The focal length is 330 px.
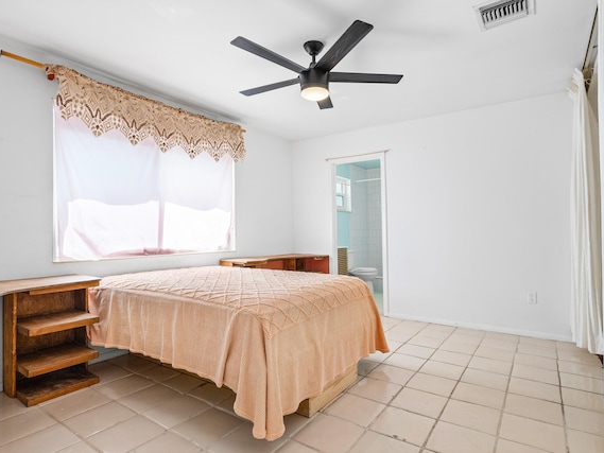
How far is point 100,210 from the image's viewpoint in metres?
2.98

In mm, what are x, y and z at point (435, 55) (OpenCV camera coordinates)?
(1068, -1362, 2578)

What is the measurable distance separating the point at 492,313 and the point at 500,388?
1487 mm

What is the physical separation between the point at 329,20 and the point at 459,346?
9.79ft

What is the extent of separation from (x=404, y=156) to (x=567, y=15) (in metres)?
2.17

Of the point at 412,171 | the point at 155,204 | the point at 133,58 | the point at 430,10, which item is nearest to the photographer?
the point at 430,10

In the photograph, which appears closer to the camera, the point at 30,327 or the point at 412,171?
the point at 30,327

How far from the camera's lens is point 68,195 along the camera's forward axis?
2.80 metres

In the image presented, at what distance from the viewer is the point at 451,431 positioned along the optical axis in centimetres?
179

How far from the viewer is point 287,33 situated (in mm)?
2310

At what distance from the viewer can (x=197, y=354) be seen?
197 centimetres

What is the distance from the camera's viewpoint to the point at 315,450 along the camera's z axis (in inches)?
66.0

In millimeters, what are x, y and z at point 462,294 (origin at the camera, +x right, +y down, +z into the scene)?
(1854, 784, 3721)

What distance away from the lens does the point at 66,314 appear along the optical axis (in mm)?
2571

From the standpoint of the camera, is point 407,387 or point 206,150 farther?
point 206,150

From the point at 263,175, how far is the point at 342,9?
112 inches

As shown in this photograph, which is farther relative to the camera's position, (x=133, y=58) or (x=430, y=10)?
(x=133, y=58)

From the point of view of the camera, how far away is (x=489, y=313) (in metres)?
3.56

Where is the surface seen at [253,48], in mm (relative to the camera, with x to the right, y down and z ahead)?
(-298, -1101, 2049)

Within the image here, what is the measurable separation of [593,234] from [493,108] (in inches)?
69.0

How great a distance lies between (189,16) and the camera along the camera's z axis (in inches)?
85.3

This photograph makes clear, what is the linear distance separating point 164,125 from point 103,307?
69.5 inches

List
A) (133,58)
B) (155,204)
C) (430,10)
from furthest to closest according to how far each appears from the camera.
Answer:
(155,204) > (133,58) > (430,10)
